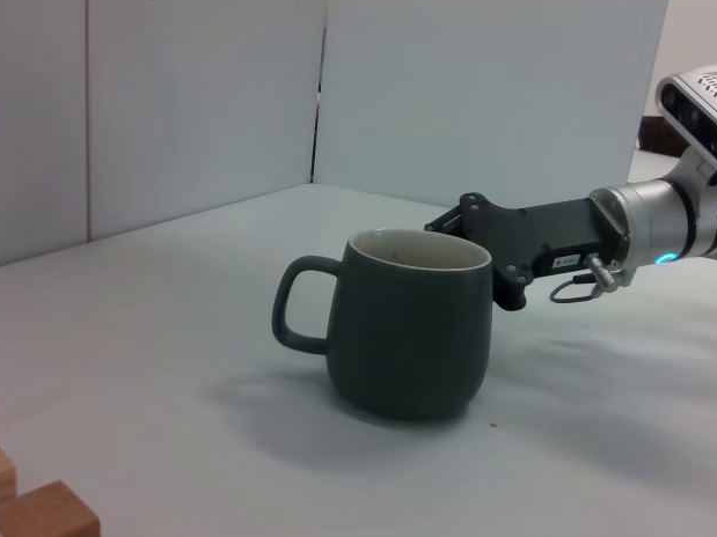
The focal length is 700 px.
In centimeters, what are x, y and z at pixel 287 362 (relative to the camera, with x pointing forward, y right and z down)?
(43.6, -4.4, 5.9)

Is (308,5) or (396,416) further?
(308,5)

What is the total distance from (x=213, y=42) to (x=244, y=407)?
43.9 cm

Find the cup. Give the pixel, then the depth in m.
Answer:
(410,337), 0.360 m

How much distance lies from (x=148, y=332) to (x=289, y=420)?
138 millimetres

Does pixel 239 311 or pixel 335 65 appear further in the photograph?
pixel 335 65

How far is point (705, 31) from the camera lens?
76.15 inches

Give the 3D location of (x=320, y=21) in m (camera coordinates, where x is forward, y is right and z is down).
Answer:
(0.859, -0.046, -0.300)

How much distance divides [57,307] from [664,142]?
5.564 ft

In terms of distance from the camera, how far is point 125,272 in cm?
56.0

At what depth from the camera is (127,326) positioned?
1.519 feet

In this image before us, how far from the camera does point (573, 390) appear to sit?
0.439 m

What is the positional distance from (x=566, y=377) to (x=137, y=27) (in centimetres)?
44.5

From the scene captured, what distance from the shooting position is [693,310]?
0.612m

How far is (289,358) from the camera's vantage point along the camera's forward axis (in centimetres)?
44.3

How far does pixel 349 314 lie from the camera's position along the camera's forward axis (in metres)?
0.375

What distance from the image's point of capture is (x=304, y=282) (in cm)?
57.9

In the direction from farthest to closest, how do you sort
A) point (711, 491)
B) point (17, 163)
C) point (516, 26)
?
point (516, 26)
point (17, 163)
point (711, 491)
